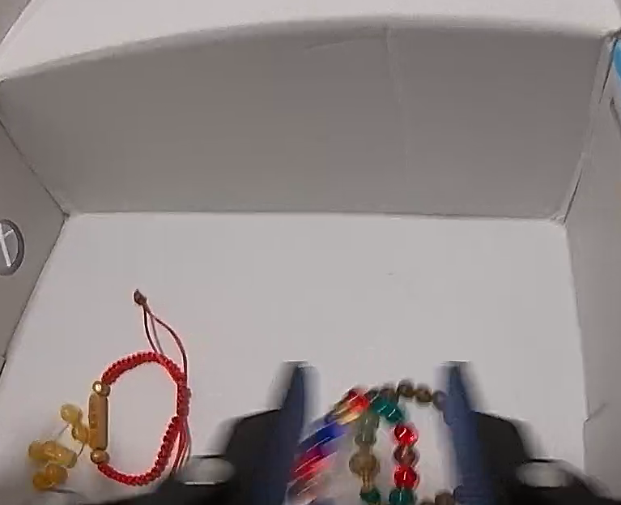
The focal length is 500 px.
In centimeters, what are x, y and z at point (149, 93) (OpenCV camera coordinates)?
(-8.0, -7.6, 22.6)

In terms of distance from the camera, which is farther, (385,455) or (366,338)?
(366,338)

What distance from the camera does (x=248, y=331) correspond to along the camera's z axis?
24.5cm

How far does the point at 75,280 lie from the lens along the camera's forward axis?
11.34 inches

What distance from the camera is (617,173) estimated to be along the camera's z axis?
0.525 feet

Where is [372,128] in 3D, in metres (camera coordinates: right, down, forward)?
(0.028, -0.057, 0.222)

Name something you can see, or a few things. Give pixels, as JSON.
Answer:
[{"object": "multicoloured bead bracelet", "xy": [368, 470]}, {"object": "brown bead bracelet", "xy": [433, 400]}]

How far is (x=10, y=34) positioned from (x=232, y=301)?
0.217 m

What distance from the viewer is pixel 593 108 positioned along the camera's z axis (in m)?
0.183

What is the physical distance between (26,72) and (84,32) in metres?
0.039

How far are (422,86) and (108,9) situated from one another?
0.552 feet

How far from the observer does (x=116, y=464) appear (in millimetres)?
215

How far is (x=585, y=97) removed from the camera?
0.181 metres

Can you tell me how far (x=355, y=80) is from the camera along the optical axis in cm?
20.3

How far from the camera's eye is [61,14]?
0.239 m

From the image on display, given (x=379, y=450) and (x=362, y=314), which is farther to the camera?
(x=362, y=314)

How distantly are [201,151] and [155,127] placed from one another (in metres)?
0.028

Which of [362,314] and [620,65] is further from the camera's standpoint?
[362,314]
